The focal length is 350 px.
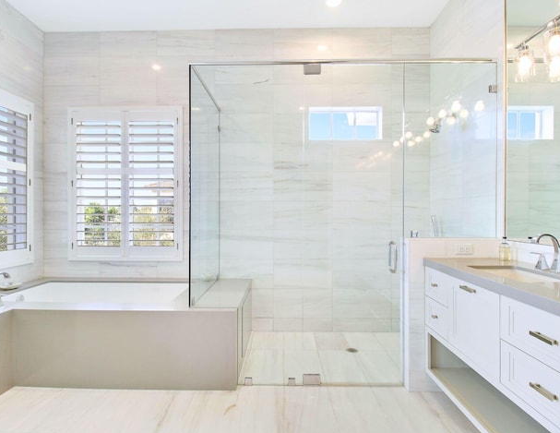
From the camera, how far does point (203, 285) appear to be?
241cm

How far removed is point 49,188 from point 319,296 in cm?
286

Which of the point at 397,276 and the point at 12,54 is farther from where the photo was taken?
the point at 12,54

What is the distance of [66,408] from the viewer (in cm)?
198

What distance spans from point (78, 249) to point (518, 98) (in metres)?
3.79

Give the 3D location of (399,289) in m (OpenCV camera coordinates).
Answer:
(0.81, 0.50, 2.37)

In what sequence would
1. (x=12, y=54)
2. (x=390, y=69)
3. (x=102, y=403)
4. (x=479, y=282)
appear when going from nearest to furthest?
(x=479, y=282) < (x=102, y=403) < (x=390, y=69) < (x=12, y=54)

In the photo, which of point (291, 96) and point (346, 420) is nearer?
point (346, 420)

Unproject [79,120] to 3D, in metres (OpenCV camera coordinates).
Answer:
(-1.97, -0.94, 3.38)

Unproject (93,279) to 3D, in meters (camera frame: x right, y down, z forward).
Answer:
(-1.82, 0.61, 3.34)

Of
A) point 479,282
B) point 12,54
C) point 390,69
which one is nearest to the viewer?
point 479,282

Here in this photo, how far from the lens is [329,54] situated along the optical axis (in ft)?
11.1

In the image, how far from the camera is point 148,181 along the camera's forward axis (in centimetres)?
337

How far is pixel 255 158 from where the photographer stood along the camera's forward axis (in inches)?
101

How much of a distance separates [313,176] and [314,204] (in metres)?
0.20

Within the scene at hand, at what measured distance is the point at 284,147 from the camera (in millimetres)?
2535

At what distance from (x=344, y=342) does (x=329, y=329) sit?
0.44 feet

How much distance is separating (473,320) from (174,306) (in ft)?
5.74

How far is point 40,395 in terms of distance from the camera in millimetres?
2124

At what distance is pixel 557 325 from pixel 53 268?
3880 millimetres

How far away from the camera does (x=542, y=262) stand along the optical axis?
1811mm

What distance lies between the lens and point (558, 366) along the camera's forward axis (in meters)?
1.14

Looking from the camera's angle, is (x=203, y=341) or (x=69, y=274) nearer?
(x=203, y=341)
